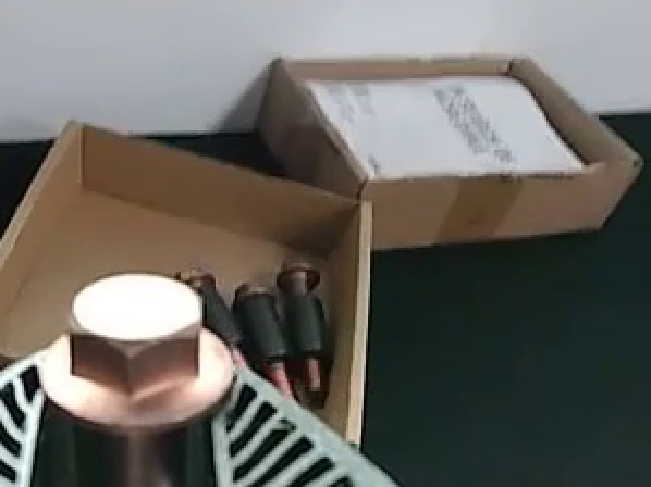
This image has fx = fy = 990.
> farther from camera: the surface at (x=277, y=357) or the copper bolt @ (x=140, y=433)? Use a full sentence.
In terms of distance to the camera, between the surface at (x=277, y=357) and the copper bolt @ (x=140, y=433) the larger belongs to the surface at (x=277, y=357).
